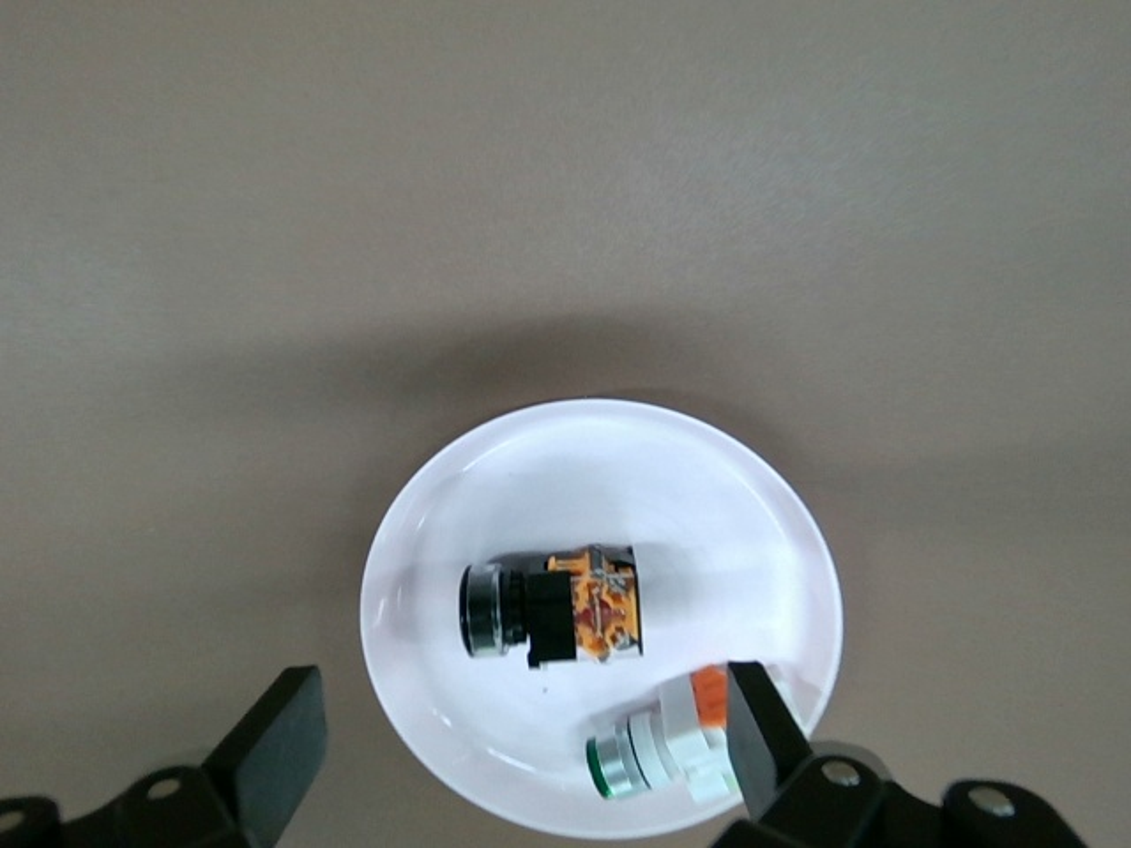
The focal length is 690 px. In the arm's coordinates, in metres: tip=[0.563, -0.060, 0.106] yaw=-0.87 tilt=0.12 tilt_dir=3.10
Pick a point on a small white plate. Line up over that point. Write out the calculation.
Small white plate: at (559, 476)
Going straight down, the gripper lands at: (562, 515)
Error right in the image ~ -0.001 m
Error up in the image ~ 0.016 m
Image right, in the arm's axes = (cos(yaw), sin(yaw)) = (cos(-0.87), sin(-0.87)) = (0.645, -0.764)
Image up, in the arm's axes = (-sin(yaw), cos(yaw)) = (0.764, 0.645)
Move = error right * image right + error up * image up = -0.001 * (0.645, -0.764) + 0.016 * (0.764, 0.645) = (0.012, 0.011) m
New position = tip + move = (0.563, -0.060) + (0.012, 0.011) = (0.575, -0.049) m
Distance to move = sqrt(0.012**2 + 0.011**2) = 0.016 m
Already lined up (within 0.02 m)? 0.016 < 0.02, so yes
